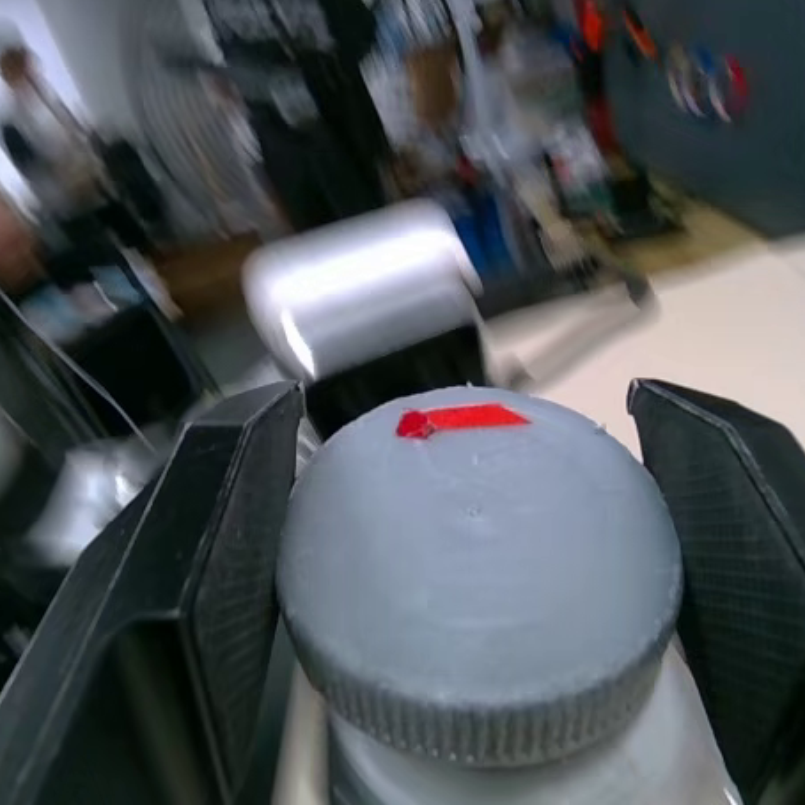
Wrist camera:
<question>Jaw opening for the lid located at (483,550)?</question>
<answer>Probably around 43 millimetres.</answer>
